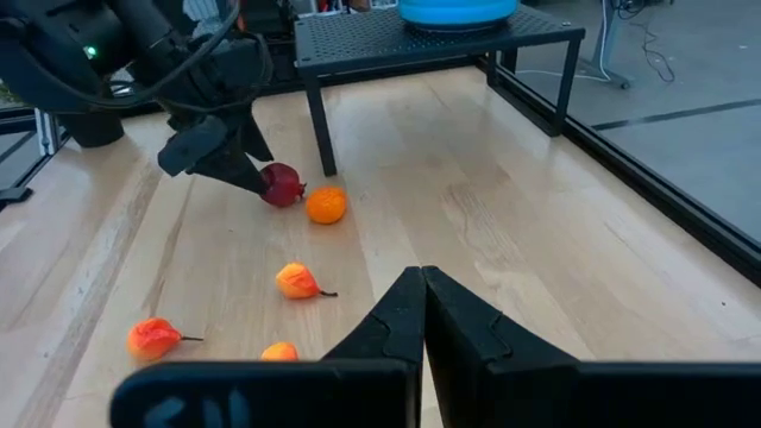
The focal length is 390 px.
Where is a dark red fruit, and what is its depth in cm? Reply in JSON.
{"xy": [287, 189], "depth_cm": 41.7}
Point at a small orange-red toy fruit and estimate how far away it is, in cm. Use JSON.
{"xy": [287, 351], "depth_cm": 26.5}
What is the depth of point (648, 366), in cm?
3.4
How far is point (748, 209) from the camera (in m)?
1.607
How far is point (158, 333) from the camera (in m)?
0.287
